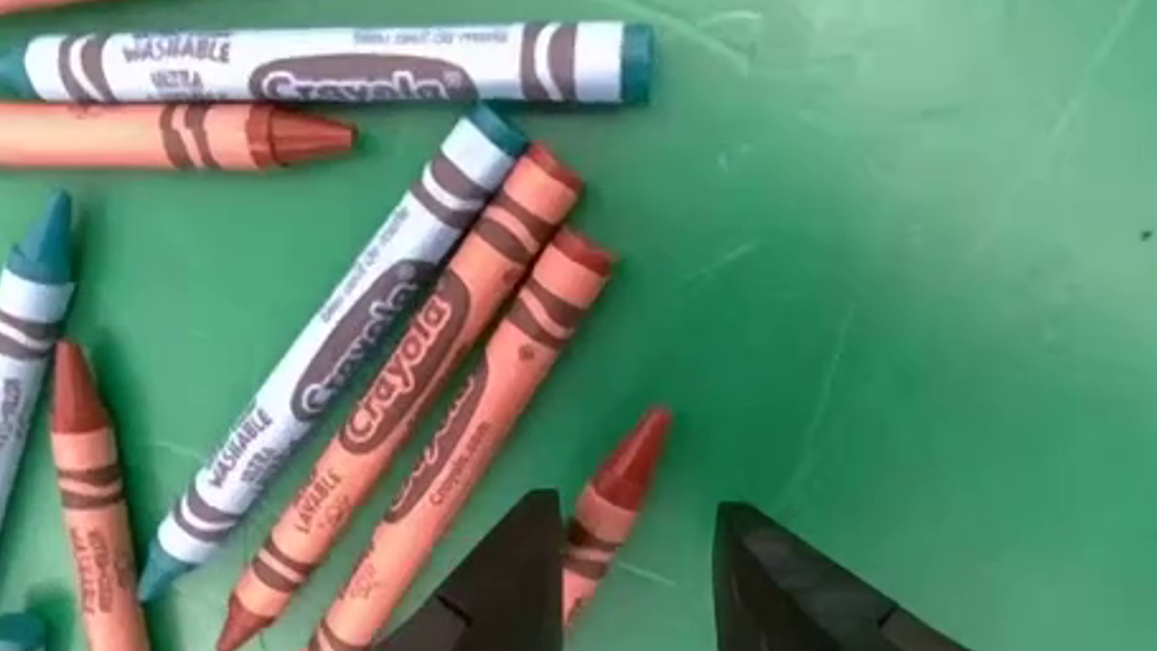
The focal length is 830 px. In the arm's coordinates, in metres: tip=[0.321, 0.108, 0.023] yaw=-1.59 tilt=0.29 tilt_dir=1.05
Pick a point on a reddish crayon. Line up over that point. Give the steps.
Reddish crayon: at (606, 502)
Going straight down, the gripper lands at: (647, 529)
Gap right in the picture ≈ -0.005 m
Gap up in the picture ≈ 0.004 m
Picture right, in the arm's axes = (cos(yaw), sin(yaw)) = (cos(-1.59), sin(-1.59)) = (-0.019, -1.000)
Picture up, in the arm's axes = (-sin(yaw), cos(yaw)) = (1.000, -0.019)
Move = gap right × picture right + gap up × picture up = -0.005 × (-0.019, -1.000) + 0.004 × (1.000, -0.019) = (0.004, 0.005) m
Goal = tip + move = (0.321, 0.108) + (0.004, 0.005) = (0.325, 0.113) m
Distance to move = √(0.004² + 0.005²) = 0.006 m
Lined up already (within 0.02 m)? 0.006 < 0.02, so yes
